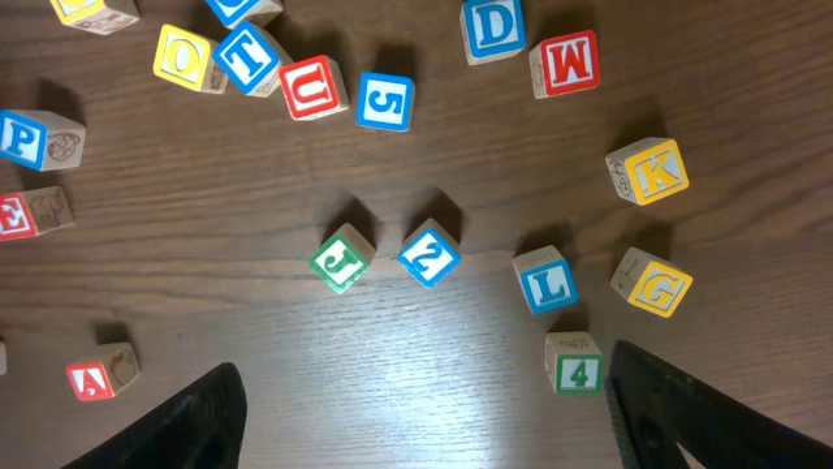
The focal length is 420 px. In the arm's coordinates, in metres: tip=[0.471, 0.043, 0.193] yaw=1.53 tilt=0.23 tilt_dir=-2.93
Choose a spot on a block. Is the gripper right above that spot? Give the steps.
Block: at (542, 269)
Spot straight below the gripper: (430, 233)
Gap right in the picture ~ 0.069 m
Gap up in the picture ~ -0.022 m
Picture right, in the arm's axes = (cos(yaw), sin(yaw)) = (cos(1.53), sin(1.53)) = (0.041, 0.999)
Picture up, in the arm's axes = (-sin(yaw), cos(yaw)) = (-0.999, 0.041)
Move = gap right * picture right + gap up * picture up = 0.069 * (0.041, 0.999) + (-0.022) * (-0.999, 0.041) = (0.025, 0.068) m
Target = tip + move = (0.471, 0.043) + (0.025, 0.068) = (0.496, 0.111) m
Length of the move = sqrt(0.025**2 + 0.068**2) = 0.072 m
Lined up (within 0.02 m)? 0.072 >= 0.02, so no
